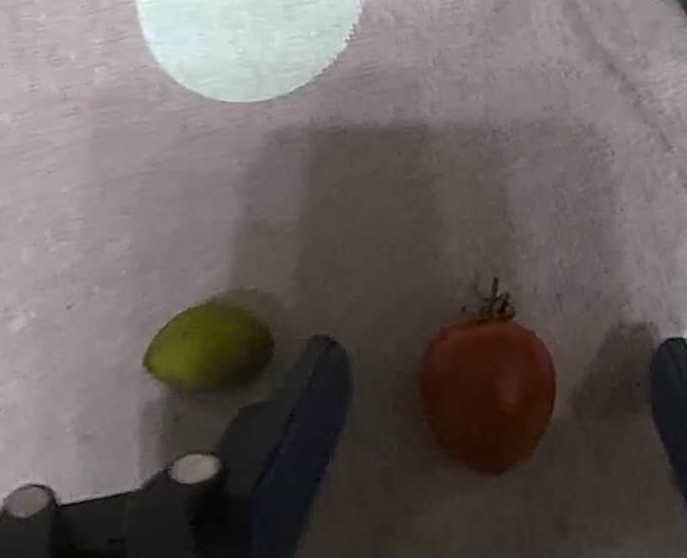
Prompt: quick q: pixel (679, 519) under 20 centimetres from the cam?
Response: yes

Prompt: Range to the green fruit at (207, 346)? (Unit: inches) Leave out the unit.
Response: 5.0

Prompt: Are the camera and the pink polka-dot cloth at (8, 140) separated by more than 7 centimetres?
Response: yes

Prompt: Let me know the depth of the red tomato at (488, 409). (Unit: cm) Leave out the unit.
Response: 11.2

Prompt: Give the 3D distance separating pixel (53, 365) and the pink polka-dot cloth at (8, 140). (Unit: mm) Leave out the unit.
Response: 65

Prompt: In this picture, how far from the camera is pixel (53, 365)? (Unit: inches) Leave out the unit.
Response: 5.4

